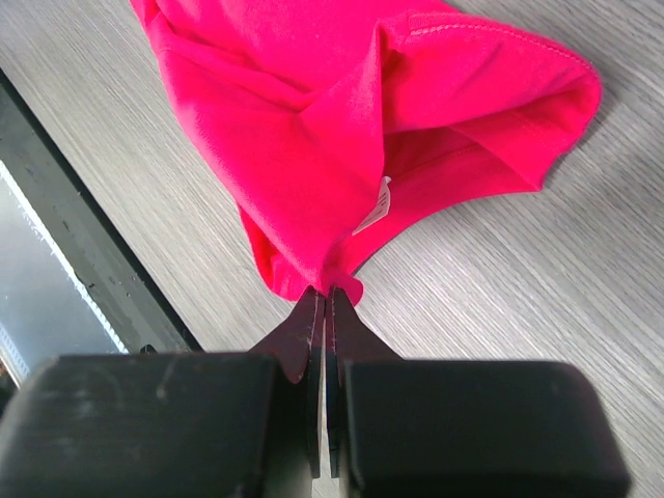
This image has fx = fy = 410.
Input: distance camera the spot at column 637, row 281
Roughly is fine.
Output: Approximately 19 cm.
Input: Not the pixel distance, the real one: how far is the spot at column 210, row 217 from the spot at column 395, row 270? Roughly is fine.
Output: Looks like 17 cm.
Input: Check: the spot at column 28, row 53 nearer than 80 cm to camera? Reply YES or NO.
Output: YES.
